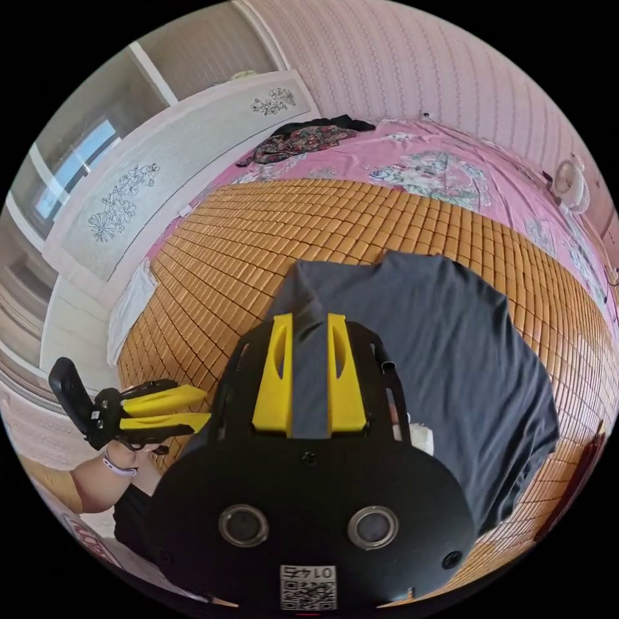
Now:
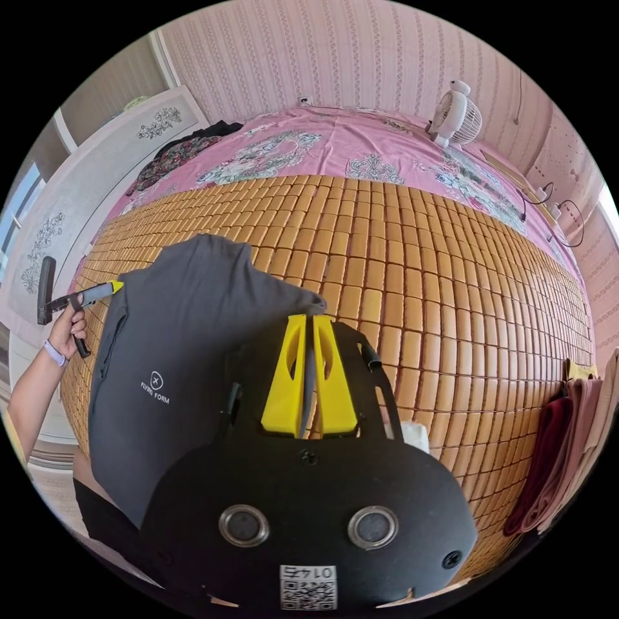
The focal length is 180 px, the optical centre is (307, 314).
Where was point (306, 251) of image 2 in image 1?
[533, 316]
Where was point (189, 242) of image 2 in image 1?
[428, 257]
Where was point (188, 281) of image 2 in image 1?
[445, 310]
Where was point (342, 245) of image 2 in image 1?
[548, 318]
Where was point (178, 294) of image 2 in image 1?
[433, 322]
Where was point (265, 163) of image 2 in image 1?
[454, 187]
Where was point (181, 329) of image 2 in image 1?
[446, 367]
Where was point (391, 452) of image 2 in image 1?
on the gripper
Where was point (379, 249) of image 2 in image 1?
[561, 327]
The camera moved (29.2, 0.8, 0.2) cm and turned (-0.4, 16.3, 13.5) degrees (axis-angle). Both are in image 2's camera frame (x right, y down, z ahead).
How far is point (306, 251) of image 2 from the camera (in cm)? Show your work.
In image 1: (533, 316)
Lens distortion: too large to triangulate
Depth ≈ 22.8 cm
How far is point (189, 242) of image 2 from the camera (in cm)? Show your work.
In image 1: (428, 257)
Lens distortion: too large to triangulate
Depth ≈ 26.0 cm
